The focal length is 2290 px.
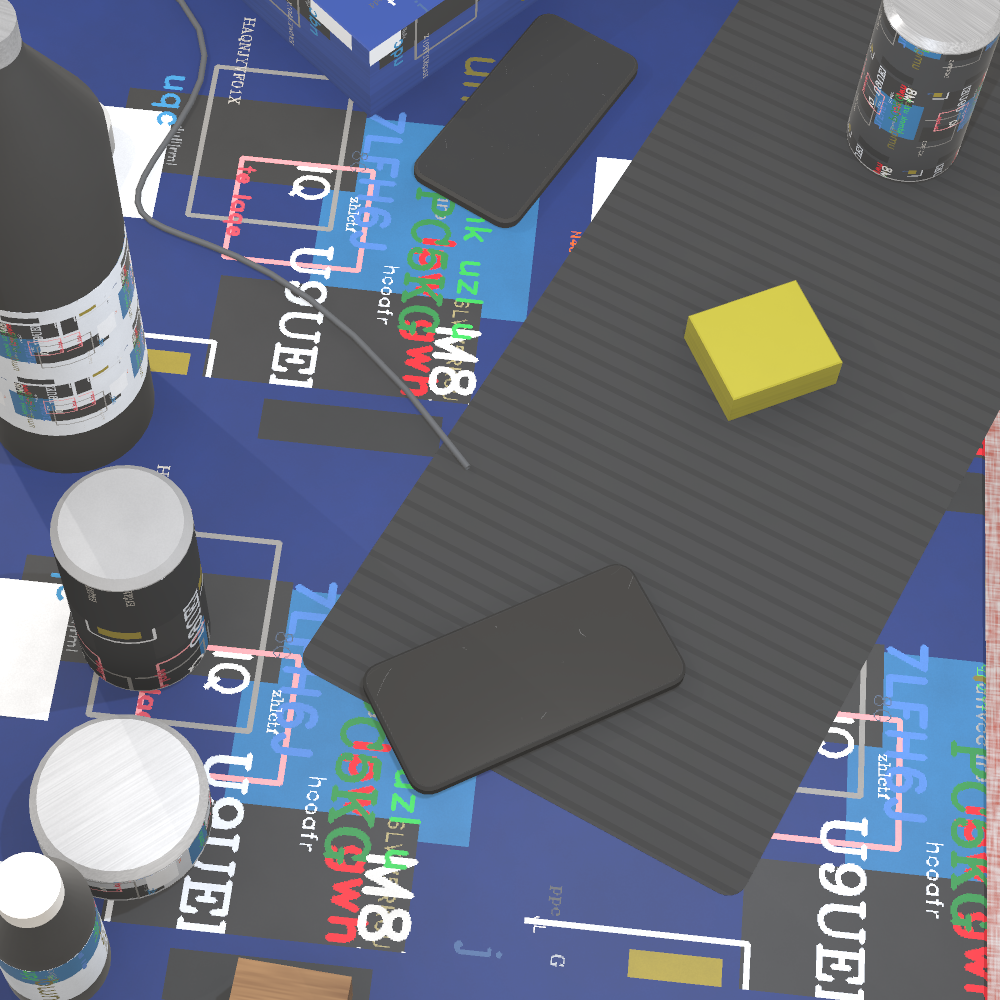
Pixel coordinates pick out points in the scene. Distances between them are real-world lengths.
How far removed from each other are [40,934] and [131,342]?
0.308 metres

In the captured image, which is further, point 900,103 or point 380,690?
point 900,103

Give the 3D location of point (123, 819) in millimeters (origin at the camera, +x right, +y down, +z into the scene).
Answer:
(-178, 151, 1082)

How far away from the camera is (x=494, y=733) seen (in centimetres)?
113.9

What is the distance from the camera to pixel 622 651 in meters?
1.163

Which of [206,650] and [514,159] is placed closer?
[206,650]

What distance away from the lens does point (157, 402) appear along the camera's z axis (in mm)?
1231

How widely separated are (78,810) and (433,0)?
504 mm

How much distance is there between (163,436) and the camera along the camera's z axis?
1.221 m

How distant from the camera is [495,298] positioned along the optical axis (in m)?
1.272

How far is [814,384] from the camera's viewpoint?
4.078ft

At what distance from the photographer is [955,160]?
133.0 centimetres

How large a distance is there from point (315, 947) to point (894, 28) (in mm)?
568

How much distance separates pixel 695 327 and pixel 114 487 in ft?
1.131

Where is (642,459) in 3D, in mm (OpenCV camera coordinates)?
(76, -22, 1226)

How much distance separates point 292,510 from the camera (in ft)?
3.948

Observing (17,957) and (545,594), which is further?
(545,594)
